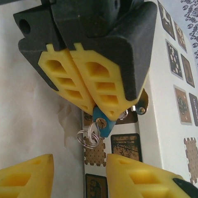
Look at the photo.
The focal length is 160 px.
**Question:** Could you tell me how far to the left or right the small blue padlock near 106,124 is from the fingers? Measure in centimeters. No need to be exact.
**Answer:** right 2

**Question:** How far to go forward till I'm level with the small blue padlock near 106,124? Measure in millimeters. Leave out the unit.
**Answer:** 19

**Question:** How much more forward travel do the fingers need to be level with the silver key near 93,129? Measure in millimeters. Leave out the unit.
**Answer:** 23

